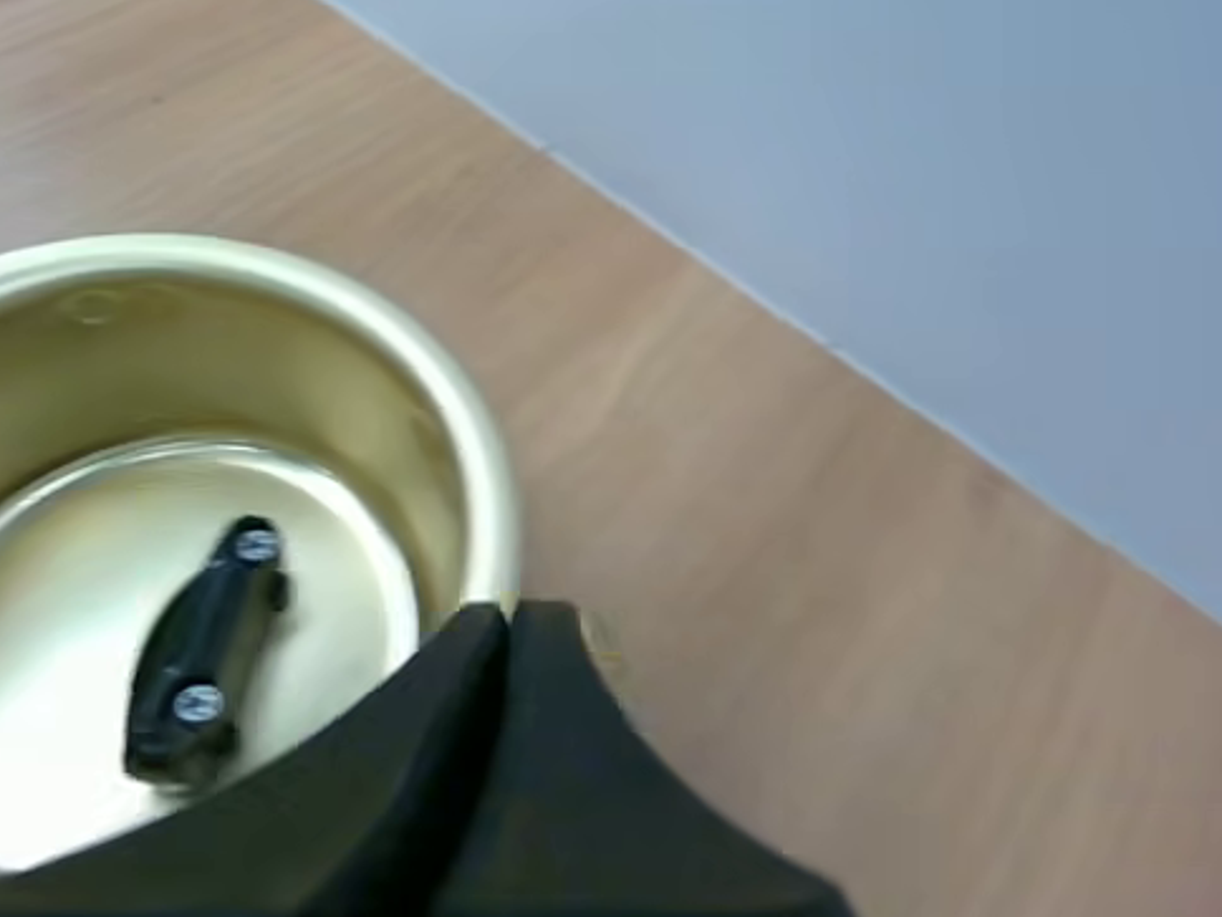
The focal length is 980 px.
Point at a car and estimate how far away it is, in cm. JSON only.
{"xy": [210, 647], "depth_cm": 23.2}
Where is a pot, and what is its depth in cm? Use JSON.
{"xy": [445, 428], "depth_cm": 22.1}
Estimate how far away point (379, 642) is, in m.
0.253
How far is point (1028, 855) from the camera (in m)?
0.264
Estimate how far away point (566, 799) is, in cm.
7.0
